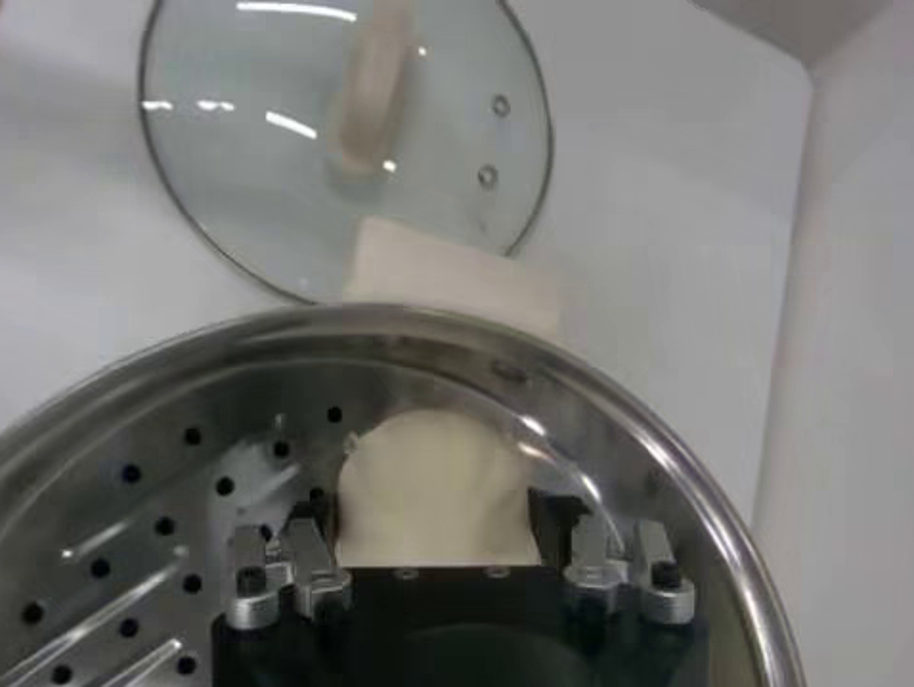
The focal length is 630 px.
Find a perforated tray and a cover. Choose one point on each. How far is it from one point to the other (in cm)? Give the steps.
Perforated tray: at (119, 555), depth ≈ 22.5 cm
Cover: at (347, 127), depth ≈ 38.9 cm
Difference across the image ≈ 22.5 cm
Depth difference = 38.9 - 22.5 = 16.4 cm
Straight-line distance = √(difference across the image² + depth difference²) = √(22.5² + 16.4²) = 27.8 cm
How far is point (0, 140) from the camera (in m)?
0.373
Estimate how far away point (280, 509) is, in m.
0.246
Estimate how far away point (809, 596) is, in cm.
44.7
